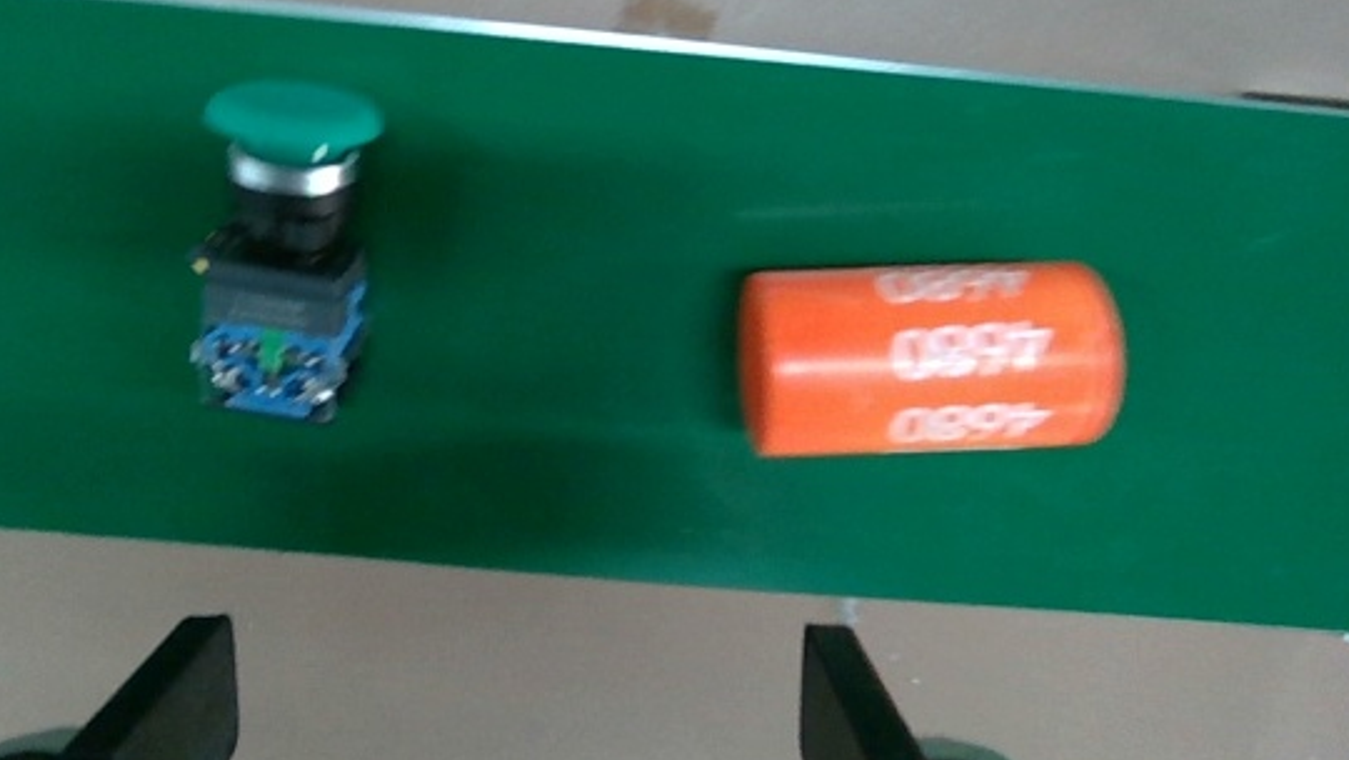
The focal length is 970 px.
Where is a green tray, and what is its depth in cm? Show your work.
Location: (3, 166)
Endpoints: (562, 570), (605, 37)
Size in the image = sqrt((605 - 562)^2 + (570 - 37)^2) = 535 px
Actual size ≈ 14.6 cm
Distance = focal length * actual size / size in the image = 970 * 14.6 / 535 = 26.5 cm
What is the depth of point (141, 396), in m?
0.259
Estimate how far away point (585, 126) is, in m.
0.242
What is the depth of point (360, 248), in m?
0.243
